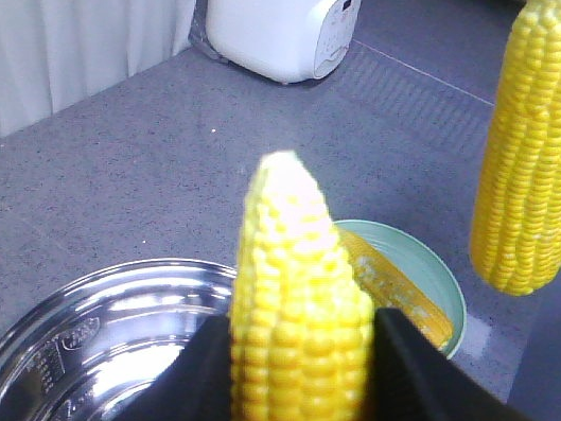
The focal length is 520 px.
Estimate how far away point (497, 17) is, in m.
1.105
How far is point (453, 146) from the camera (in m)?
0.796
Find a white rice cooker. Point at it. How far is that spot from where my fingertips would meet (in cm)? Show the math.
Where the fingertips would meet: at (300, 345), depth ≈ 12.0 cm
White rice cooker: at (281, 19), depth ≈ 75.6 cm
Ahead = object depth - fingertip depth = 75.6 - 12.0 = 63.6 cm
Right of the fingertips ≈ -2.5 cm
Down from the fingertips ≈ -31.3 cm
Distance = sqrt(ahead^2 + right^2 + down^2) = sqrt(63.6^2 + (-2.5)^2 + (-31.3)^2) = 70.9 cm
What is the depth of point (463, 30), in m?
1.040
